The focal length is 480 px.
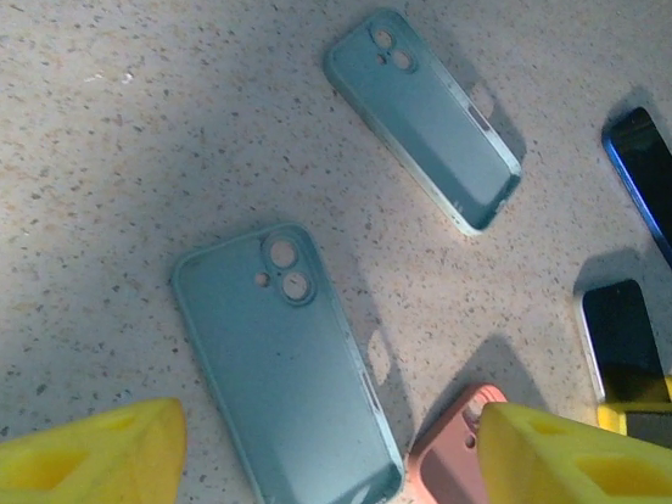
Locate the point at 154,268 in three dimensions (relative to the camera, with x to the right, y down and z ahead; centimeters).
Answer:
(-8.5, 0.8, 21.8)

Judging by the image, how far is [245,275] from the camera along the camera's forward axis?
0.233 meters

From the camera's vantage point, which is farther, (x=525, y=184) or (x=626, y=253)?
(x=626, y=253)

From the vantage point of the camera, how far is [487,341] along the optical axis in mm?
297

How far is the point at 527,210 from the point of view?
34.1 centimetres

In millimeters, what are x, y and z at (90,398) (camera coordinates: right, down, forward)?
(-103, 62, 195)

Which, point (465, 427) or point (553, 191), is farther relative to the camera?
point (553, 191)

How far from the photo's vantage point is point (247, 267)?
0.235 m

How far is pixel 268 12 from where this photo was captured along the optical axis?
279mm

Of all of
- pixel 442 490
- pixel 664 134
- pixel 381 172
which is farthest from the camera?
pixel 664 134

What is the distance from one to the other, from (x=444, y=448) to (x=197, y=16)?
0.901 ft

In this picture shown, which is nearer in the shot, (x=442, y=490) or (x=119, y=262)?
(x=119, y=262)

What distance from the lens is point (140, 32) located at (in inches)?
9.46

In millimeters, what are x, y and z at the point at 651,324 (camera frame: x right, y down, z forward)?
(249, 57, 376)

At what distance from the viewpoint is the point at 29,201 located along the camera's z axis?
0.201 metres

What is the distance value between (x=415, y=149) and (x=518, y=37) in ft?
0.535

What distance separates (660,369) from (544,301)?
0.377 ft

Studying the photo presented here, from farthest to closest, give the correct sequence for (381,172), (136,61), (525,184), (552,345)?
(525,184)
(552,345)
(381,172)
(136,61)

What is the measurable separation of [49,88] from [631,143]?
1.403 ft

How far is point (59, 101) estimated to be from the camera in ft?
0.705

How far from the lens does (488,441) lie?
0.088 meters

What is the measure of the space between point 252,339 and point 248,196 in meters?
0.074

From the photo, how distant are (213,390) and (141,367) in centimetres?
3.3
